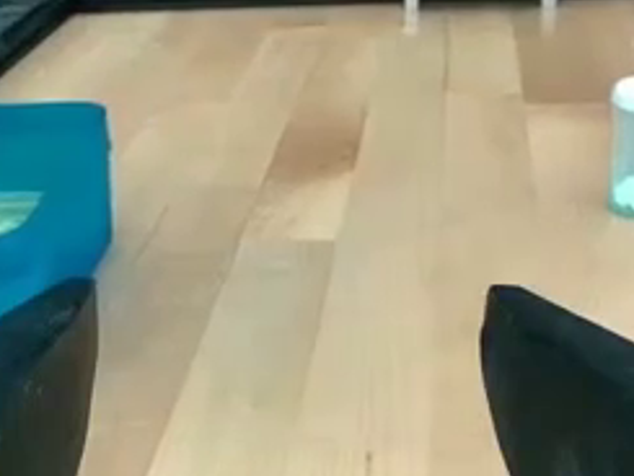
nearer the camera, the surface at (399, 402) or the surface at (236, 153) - The surface at (399, 402).
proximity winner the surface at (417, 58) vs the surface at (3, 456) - The surface at (3, 456).
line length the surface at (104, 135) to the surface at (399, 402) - 7.2 inches.
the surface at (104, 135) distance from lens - 15.2 inches.
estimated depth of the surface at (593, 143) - 19.0 inches.
